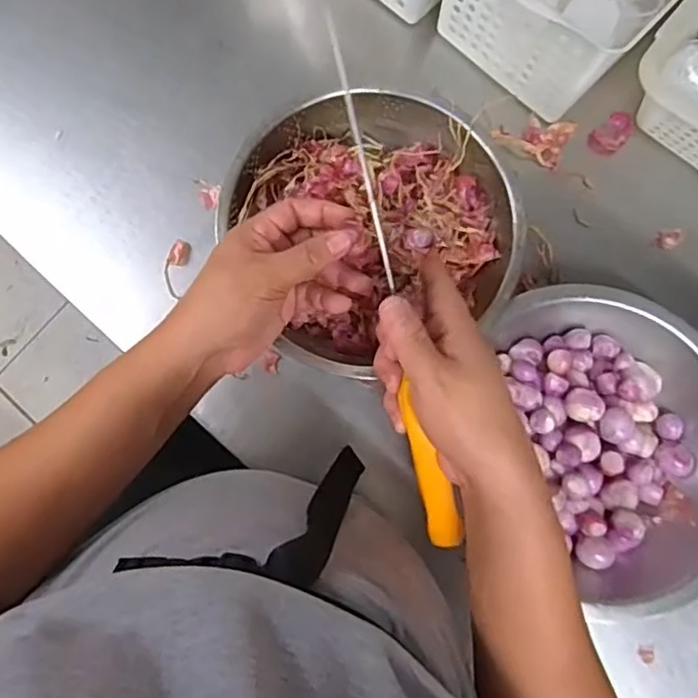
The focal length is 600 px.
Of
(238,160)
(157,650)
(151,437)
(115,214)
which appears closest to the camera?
(157,650)

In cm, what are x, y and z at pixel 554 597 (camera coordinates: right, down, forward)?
(11.4, 13.7, 36.7)

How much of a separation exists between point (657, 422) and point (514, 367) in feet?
0.436

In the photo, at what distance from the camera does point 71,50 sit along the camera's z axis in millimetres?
586

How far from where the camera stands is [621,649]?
1.810ft

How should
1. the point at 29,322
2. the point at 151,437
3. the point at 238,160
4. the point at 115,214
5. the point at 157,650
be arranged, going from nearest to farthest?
the point at 157,650, the point at 151,437, the point at 238,160, the point at 115,214, the point at 29,322

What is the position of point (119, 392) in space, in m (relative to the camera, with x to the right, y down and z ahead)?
(-0.143, 0.026, 0.369)

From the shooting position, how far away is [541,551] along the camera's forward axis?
1.187ft

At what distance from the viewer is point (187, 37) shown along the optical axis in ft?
1.924

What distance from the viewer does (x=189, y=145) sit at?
577 millimetres

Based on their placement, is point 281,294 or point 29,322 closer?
point 281,294

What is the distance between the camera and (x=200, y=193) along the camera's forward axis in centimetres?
57.2

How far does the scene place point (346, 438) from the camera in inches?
22.41

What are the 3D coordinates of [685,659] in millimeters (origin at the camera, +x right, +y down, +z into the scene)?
(277, 253, 557)

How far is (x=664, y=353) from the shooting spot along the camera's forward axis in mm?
569

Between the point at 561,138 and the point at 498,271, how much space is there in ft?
0.611

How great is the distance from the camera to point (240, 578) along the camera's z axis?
29.7 centimetres

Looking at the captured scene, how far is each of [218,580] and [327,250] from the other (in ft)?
0.654

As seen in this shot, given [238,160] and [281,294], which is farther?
[238,160]

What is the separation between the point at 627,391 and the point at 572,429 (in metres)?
0.055

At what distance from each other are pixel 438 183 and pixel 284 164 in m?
0.138

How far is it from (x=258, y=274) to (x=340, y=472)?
17.3cm
